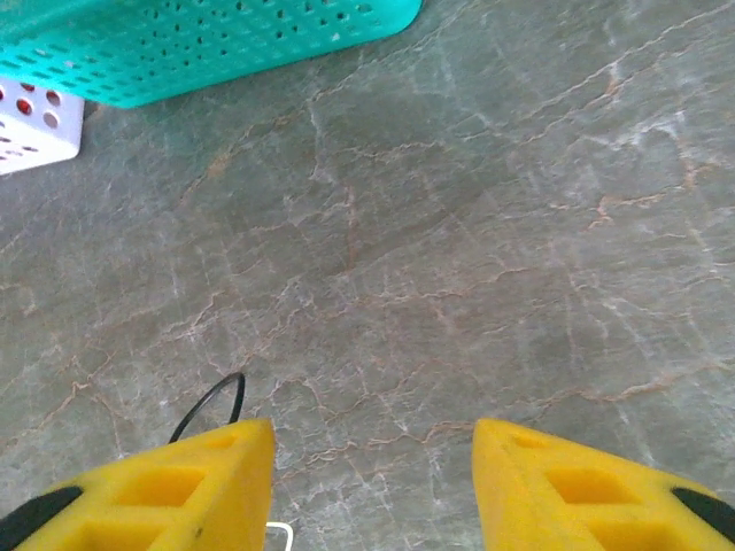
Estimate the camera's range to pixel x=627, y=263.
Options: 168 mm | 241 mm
168 mm
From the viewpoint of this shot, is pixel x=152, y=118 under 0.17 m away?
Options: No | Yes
No
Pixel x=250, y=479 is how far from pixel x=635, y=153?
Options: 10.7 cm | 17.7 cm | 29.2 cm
17.7 cm
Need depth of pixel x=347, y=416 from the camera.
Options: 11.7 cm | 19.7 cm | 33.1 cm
19.7 cm
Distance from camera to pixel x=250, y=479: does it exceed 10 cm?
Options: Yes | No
No
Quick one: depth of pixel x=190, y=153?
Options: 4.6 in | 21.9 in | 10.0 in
10.0 in
